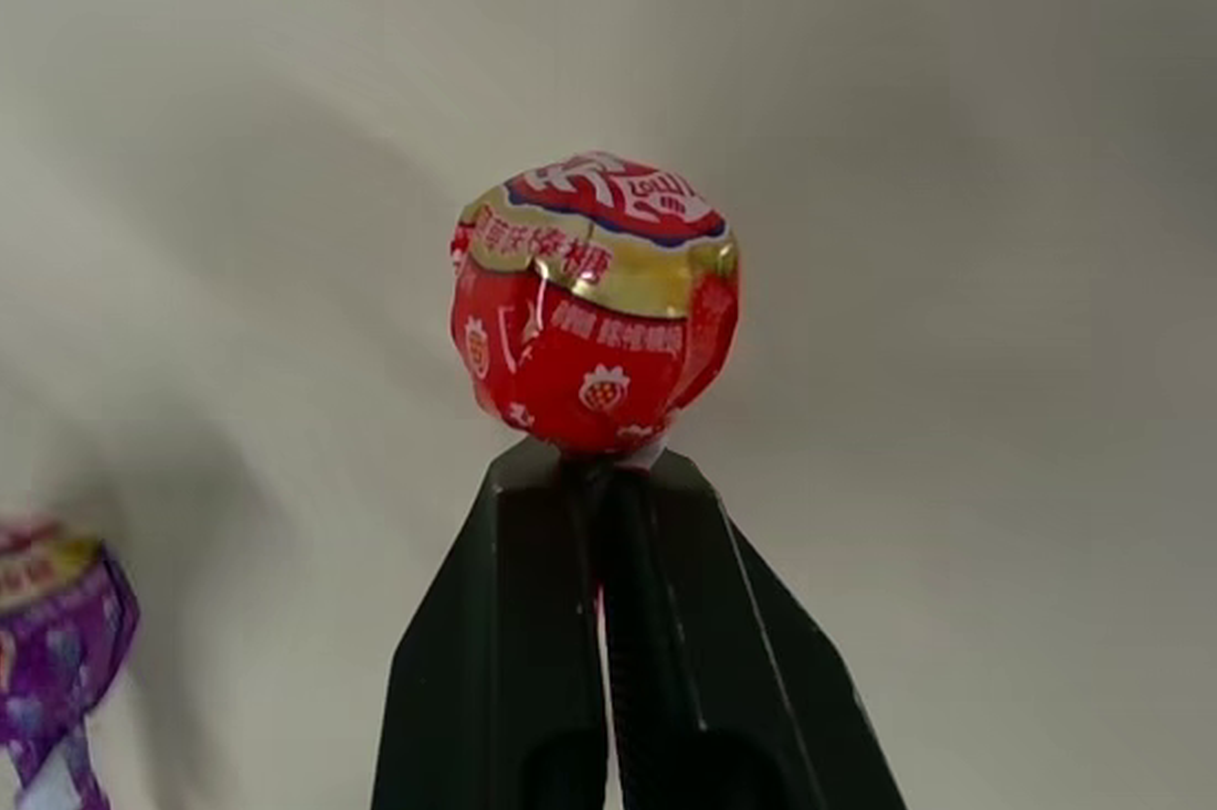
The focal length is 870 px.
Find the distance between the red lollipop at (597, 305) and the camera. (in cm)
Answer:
roughly 7.6 cm
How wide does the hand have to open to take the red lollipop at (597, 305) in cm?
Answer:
roughly 2.7 cm
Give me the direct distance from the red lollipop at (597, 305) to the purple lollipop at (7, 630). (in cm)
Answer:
roughly 9.9 cm
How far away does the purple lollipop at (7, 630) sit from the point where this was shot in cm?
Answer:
roughly 12.0 cm
